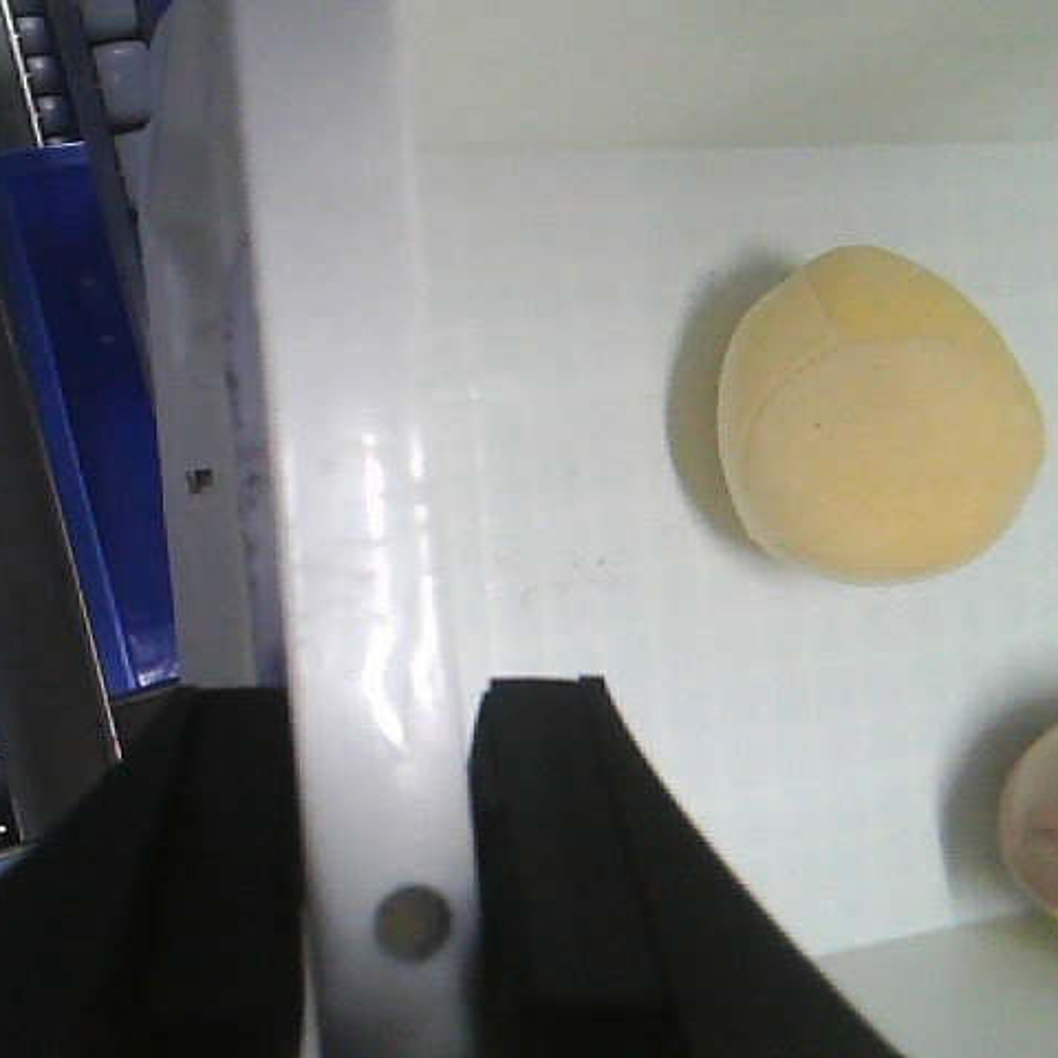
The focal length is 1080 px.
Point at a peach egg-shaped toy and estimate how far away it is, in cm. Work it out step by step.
Location: (880, 419)
Endpoints: (783, 282), (954, 567)
Size in pixels = √((954 - 783)² + (567 - 282)²) = 332 px
Physical size ≈ 9.4 cm
Distance from the camera = focal length · physical size / size in pixels = 1080 · 9.4 / 332 = 30.6 cm
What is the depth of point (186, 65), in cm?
10.4
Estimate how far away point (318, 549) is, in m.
0.09
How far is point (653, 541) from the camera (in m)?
0.33
